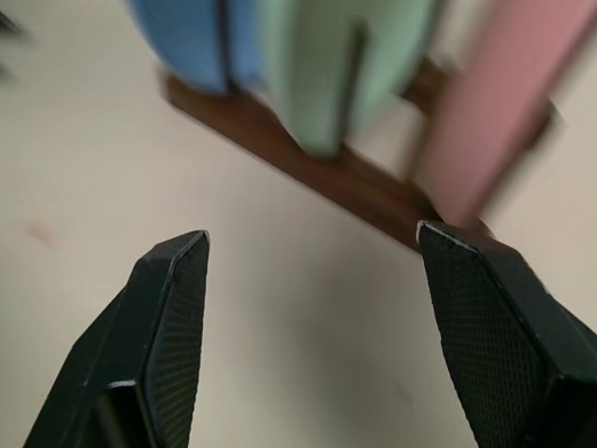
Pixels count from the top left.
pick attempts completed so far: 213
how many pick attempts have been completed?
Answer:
213 pick attempts have been completed so far.
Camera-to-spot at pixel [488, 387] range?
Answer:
Roughly 7.4 centimetres.
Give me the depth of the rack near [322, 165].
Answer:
Estimated at 25.1 centimetres.
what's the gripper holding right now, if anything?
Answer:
nothing, it's empty
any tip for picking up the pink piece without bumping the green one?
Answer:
grip its edges and lift slowly
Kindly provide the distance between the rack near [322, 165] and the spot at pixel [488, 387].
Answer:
~18.8 centimetres
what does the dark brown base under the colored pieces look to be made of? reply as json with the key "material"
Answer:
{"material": "wood"}
